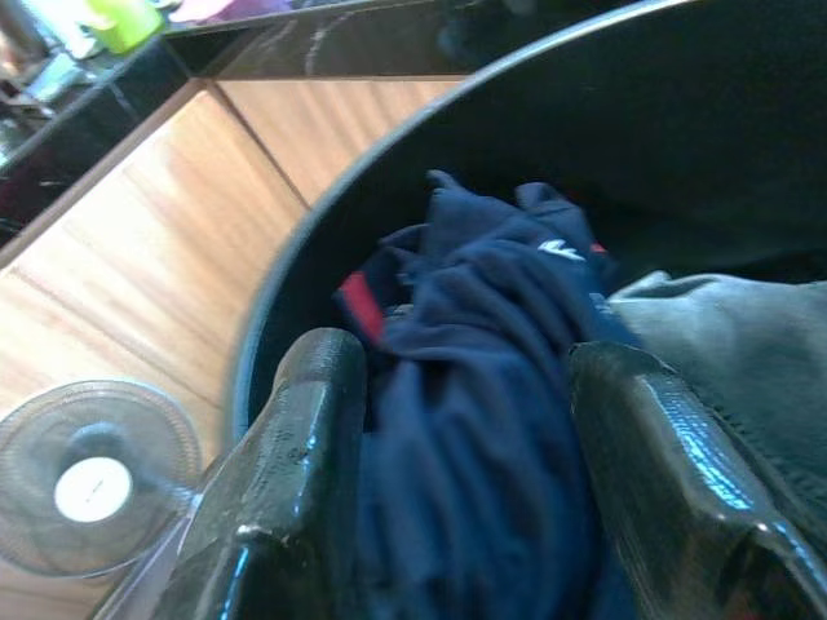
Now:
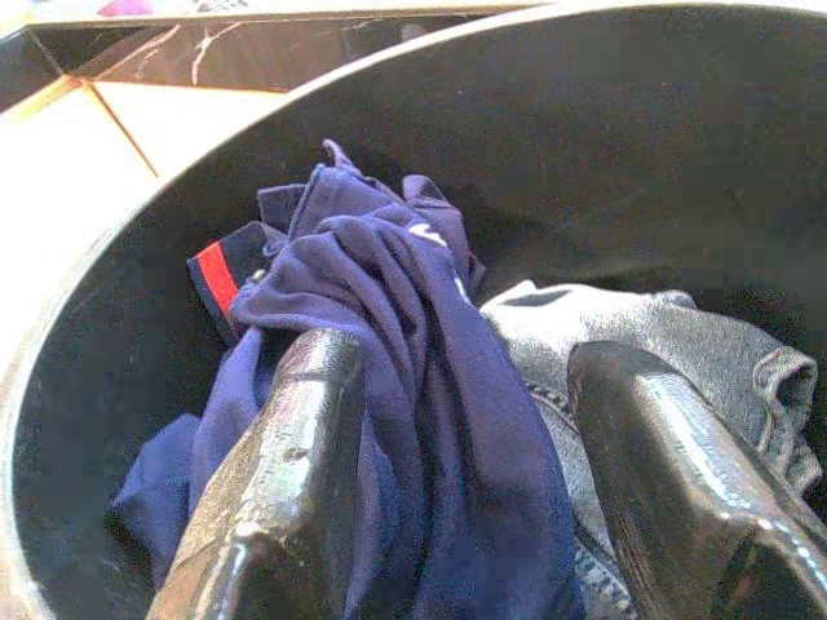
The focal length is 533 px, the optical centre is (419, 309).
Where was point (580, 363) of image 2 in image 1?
on the gripper
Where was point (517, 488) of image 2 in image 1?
hidden
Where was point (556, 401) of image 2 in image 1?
hidden
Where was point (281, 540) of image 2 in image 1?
on the gripper
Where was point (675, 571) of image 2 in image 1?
on the gripper
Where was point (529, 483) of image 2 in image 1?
hidden
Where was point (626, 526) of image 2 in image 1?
on the gripper
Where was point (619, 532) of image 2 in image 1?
on the gripper
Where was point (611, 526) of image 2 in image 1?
on the gripper
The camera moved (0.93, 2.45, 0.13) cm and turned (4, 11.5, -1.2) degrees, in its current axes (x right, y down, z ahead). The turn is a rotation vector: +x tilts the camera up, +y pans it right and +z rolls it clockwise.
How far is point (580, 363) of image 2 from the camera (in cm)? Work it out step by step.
Match in image 1: it moves with the camera, so can't triangulate
Depth by eye ≈ 9.5 cm
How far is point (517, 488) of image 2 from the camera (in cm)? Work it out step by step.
Match in image 1: hidden, so can't triangulate
Depth by eye ≈ 14.2 cm
